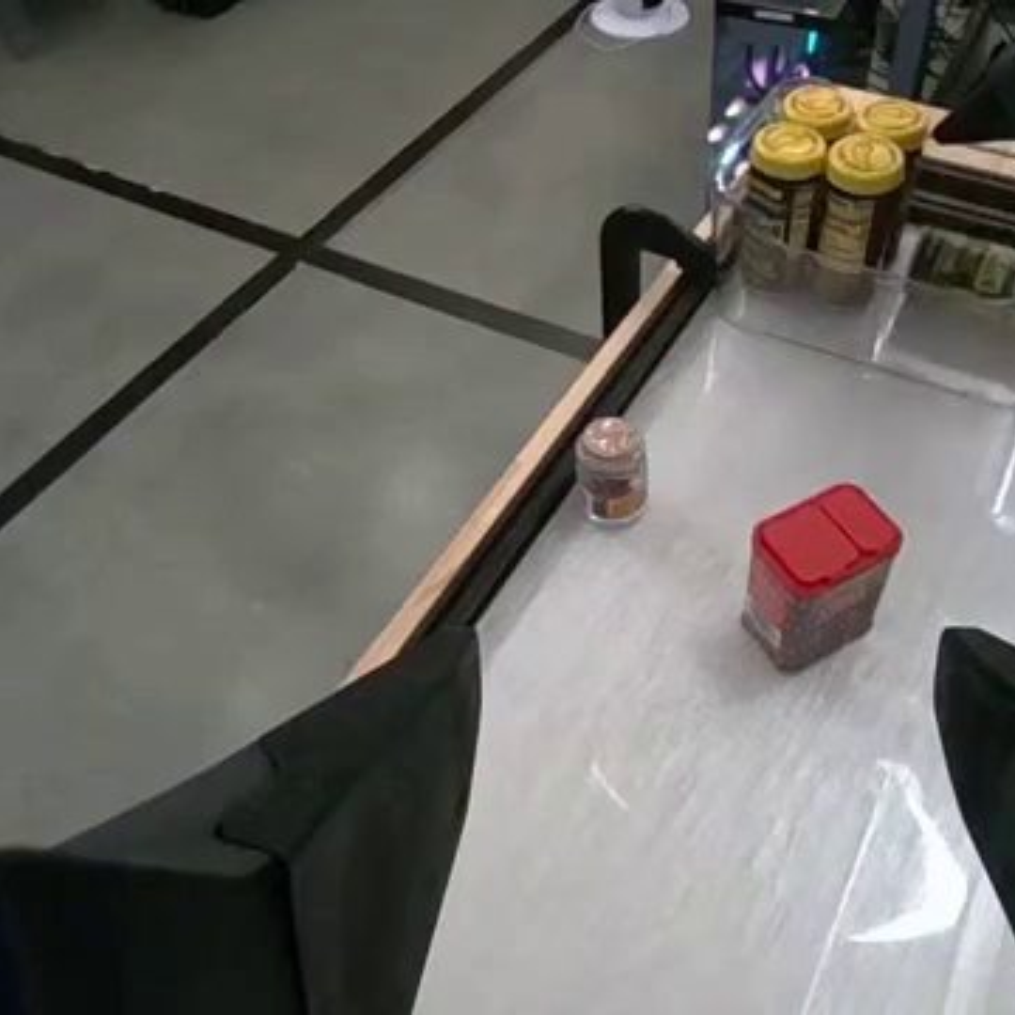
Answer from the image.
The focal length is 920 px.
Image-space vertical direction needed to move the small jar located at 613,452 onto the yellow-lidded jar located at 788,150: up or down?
up
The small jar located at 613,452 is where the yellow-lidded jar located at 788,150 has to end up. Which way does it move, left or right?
left
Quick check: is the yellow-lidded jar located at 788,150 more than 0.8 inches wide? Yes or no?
yes
